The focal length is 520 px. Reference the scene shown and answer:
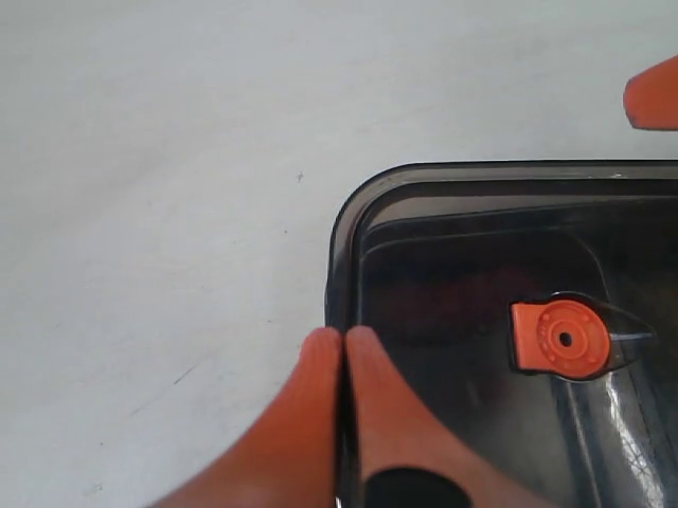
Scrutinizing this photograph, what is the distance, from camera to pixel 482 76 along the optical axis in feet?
1.161

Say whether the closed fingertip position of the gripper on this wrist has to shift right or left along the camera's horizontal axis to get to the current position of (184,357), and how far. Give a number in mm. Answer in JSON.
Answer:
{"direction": "left", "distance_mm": 82}

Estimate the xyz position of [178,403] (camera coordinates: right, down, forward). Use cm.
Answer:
(-8.0, 8.7, 26.5)

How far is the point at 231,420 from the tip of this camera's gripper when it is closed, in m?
0.163

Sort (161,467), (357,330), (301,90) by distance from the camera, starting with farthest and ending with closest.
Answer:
(301,90)
(161,467)
(357,330)

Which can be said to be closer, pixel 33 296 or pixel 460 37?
pixel 33 296

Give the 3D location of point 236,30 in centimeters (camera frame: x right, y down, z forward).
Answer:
(-7.3, -14.6, 38.1)

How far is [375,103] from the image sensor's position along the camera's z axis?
34.7 centimetres

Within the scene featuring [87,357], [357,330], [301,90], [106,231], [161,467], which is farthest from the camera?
[301,90]

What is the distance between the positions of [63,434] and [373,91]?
0.268m

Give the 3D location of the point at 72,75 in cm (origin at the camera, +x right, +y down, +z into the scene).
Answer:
(-18.4, -10.8, 36.7)

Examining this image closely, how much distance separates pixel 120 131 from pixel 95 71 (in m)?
0.059

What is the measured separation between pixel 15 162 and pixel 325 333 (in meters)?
0.308

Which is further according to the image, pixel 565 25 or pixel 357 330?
pixel 565 25

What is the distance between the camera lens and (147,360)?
27.5cm

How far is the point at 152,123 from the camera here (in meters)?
0.345

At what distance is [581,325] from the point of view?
0.213 m

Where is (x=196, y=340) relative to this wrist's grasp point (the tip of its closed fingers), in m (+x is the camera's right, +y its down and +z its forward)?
(-0.077, 0.027, 0.160)

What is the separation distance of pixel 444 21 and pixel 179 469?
33.1 cm

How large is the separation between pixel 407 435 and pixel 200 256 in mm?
243

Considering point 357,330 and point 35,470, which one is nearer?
point 357,330

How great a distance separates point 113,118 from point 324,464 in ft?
1.096

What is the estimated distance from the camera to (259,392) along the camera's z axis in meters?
0.266

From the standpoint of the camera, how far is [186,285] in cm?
29.3

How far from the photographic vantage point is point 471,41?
14.52 inches

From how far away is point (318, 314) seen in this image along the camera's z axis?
11.15 inches

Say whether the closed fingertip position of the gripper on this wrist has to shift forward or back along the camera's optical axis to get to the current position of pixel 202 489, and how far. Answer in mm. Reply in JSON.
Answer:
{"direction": "back", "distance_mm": 59}
